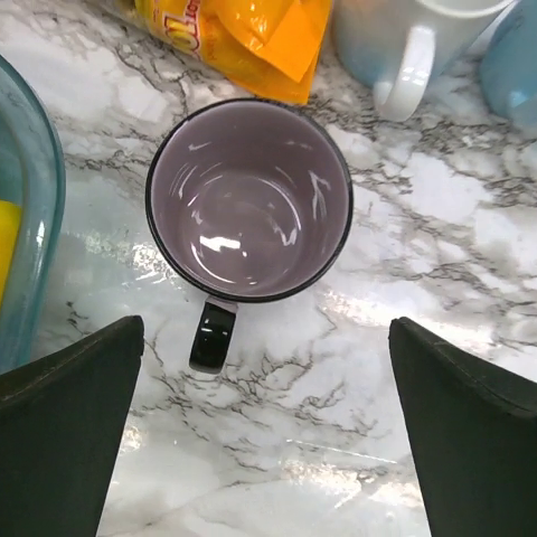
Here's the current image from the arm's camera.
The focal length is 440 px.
If the arm picks up objects in order from the right of the image to the left, which does it grab first, the dark purple mug at pixel (250, 189) or the white mug at pixel (394, 44)?
A: the white mug
B: the dark purple mug
A

If this photo were rotated 180 degrees, would the white mug at pixel (394, 44) end up to the left or right of the dark purple mug at pixel (250, 189)?
A: left
B: right
A

If you read the image row by row starting at the bottom edge, which of the dark purple mug at pixel (250, 189) or the white mug at pixel (394, 44) comes up first?
A: the white mug
B: the dark purple mug
B

